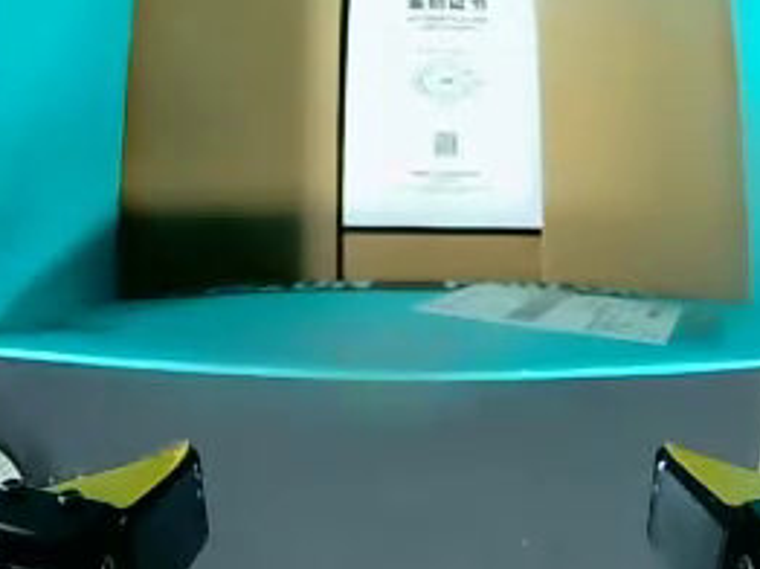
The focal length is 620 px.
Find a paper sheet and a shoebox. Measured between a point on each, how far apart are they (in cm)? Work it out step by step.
Paper sheet: pixel (439, 94), depth ≈ 34.8 cm
Shoebox: pixel (39, 50), depth ≈ 24.1 cm
Gap across the image ≈ 19.4 cm
Depth gap = 34.8 - 24.1 = 10.7 cm
Total distance = √(gap across the image² + depth gap²) = √(19.4² + 10.7²) = 22.2 cm
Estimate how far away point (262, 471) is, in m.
0.35
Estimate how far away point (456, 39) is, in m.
0.35
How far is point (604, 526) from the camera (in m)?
0.35
